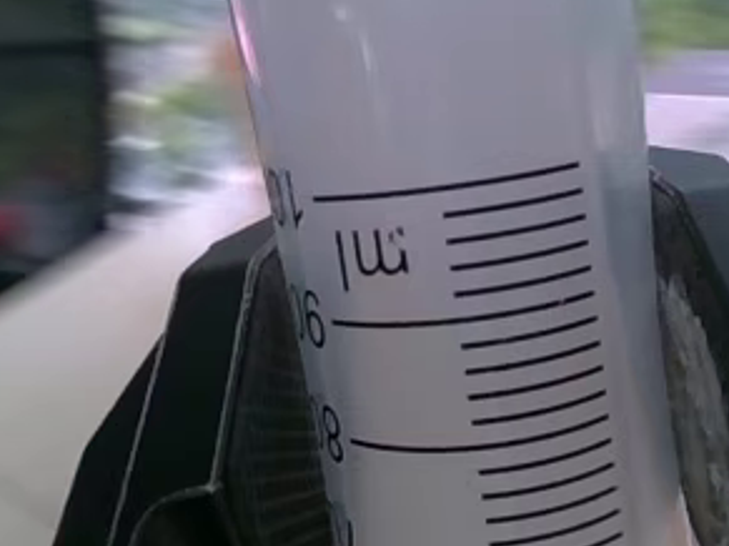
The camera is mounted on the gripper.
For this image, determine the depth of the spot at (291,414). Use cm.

About 8.5 centimeters from the camera.

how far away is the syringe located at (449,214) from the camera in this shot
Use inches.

I'd estimate 3.0 inches.

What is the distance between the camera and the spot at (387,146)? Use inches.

The camera is 3.0 inches from the spot at (387,146).

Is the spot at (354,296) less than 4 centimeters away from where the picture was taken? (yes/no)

no

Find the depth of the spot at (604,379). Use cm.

I'd estimate 8.3 centimeters.

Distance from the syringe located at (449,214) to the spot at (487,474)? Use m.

Straight line: 0.022 meters.

